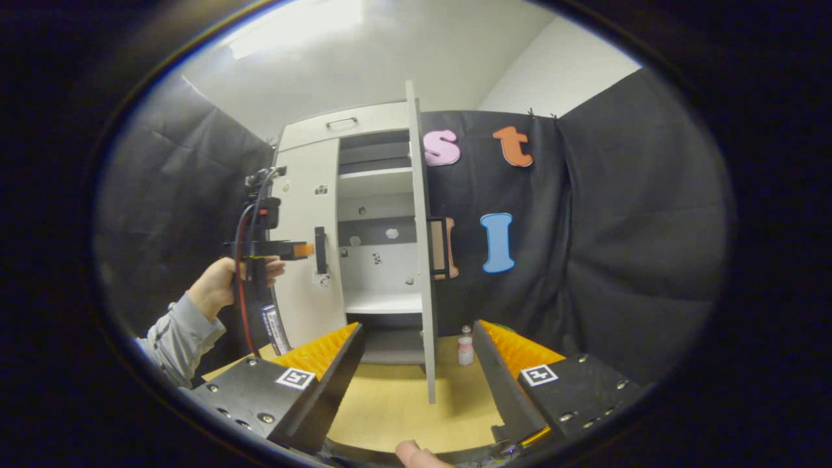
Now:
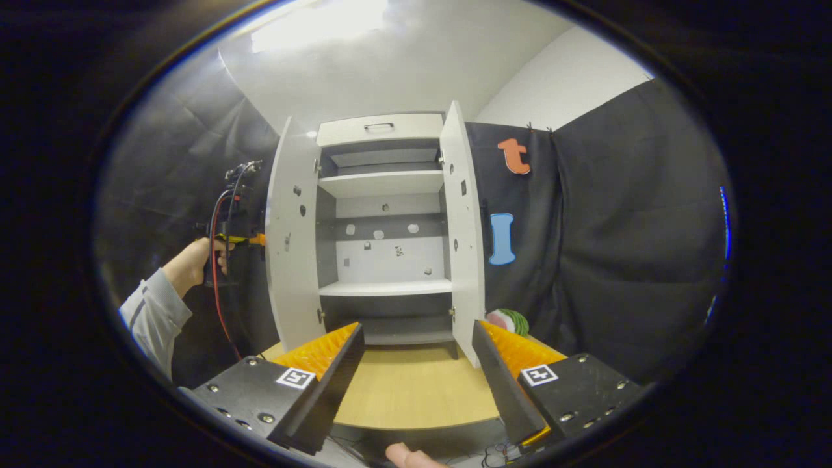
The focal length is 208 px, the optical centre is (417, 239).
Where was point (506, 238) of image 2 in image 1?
[503, 241]
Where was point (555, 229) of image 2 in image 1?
[562, 230]
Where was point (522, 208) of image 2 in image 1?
[524, 206]
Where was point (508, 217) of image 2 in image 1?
[506, 217]
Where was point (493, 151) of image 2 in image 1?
[488, 141]
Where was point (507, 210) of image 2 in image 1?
[505, 210]
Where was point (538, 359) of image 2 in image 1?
on the gripper
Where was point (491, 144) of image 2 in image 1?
[485, 134]
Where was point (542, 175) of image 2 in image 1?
[546, 167]
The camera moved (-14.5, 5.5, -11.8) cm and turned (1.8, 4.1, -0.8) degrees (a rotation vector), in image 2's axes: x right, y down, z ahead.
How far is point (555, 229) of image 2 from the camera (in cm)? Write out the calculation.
Match in image 1: (562, 230)
Lens distortion: too large to triangulate
Depth by eye ≈ 102.1 cm
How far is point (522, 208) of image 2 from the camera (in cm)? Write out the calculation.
Match in image 1: (524, 206)
Lens distortion: too large to triangulate
Depth by eye ≈ 103.4 cm
